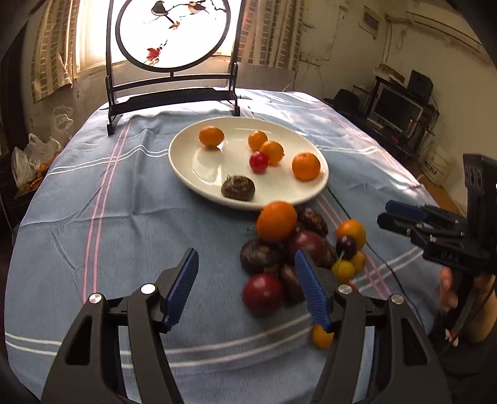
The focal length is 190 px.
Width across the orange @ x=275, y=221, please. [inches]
1.4 in
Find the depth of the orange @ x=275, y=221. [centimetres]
17.5 cm
